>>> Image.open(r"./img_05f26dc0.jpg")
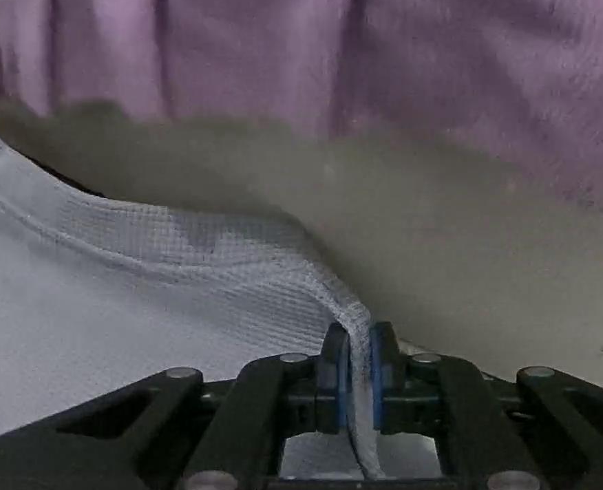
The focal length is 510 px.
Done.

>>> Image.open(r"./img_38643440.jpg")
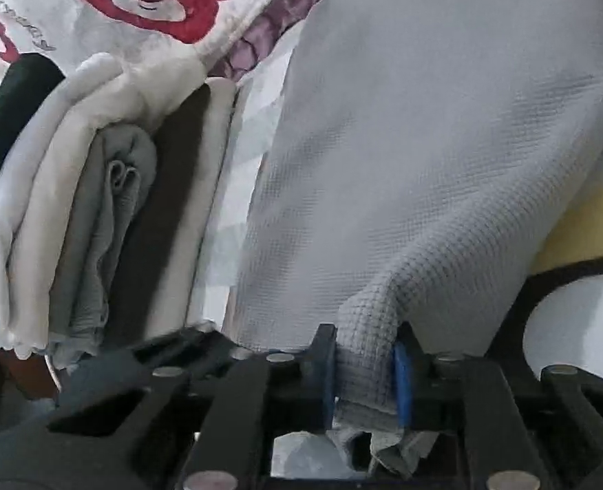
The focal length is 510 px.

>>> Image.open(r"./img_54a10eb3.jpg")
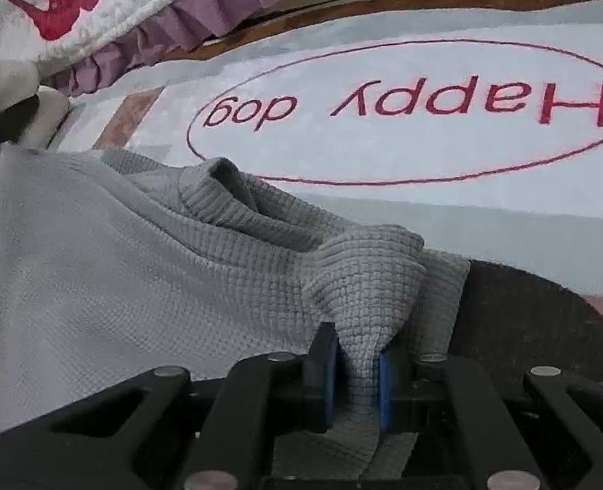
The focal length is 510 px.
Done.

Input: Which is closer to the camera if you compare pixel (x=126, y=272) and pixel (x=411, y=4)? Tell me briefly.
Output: Going with pixel (x=126, y=272).
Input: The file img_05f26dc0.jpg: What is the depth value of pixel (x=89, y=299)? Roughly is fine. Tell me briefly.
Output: Approximately 19 centimeters.
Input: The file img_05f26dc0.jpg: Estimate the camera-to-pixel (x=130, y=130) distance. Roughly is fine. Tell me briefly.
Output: Looks like 24 centimeters.
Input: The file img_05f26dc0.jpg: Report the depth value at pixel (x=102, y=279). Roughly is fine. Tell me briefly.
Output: 19 centimeters, roughly.
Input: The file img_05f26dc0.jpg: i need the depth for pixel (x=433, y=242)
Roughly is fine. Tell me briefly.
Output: 19 centimeters.
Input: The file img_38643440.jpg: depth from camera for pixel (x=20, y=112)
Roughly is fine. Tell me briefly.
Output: I'd say 45 centimeters.
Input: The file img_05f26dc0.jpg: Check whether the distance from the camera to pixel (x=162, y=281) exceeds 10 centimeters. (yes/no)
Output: Yes.
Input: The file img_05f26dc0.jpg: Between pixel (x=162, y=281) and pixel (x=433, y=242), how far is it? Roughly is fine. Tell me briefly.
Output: My estimate is 10 centimeters.
